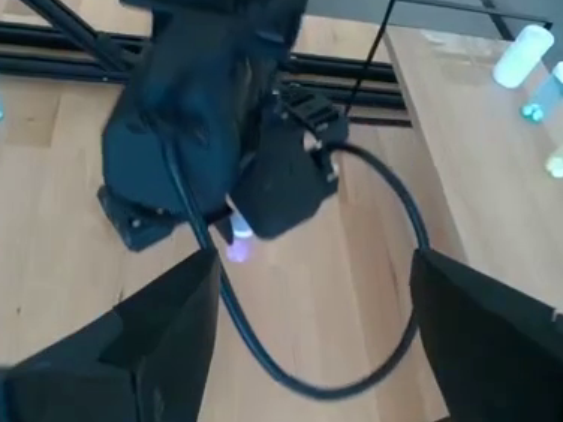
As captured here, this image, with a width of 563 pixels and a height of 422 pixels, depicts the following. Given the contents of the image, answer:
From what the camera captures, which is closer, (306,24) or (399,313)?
(399,313)

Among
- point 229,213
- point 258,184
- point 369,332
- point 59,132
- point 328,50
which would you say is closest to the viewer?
point 258,184

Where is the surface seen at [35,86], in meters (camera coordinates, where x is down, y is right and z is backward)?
(-0.154, -0.304, -0.570)

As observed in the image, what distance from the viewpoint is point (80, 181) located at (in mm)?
514

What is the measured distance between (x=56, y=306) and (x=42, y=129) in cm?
21.9

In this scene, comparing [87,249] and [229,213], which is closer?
[229,213]

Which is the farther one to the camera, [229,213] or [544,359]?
[229,213]

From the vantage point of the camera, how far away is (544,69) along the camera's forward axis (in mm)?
570

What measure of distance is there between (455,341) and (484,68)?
0.531 m

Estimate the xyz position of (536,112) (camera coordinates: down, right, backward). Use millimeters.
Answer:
(-103, 267, -503)

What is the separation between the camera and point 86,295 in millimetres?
451

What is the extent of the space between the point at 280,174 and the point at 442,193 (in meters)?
0.206

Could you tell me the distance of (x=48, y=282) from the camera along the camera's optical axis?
1.475 ft

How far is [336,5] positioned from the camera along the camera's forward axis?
2399 mm

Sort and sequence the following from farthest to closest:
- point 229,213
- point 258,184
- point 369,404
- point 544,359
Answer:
1. point 369,404
2. point 229,213
3. point 258,184
4. point 544,359

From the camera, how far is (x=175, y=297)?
7.9cm

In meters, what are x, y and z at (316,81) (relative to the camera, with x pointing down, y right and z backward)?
(-0.185, 0.050, -0.678)

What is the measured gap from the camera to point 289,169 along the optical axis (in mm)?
280

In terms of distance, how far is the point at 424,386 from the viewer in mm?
483

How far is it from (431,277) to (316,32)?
718 mm

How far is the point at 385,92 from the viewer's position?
0.687 meters

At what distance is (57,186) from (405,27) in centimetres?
43.0

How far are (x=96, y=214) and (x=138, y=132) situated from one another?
0.327m
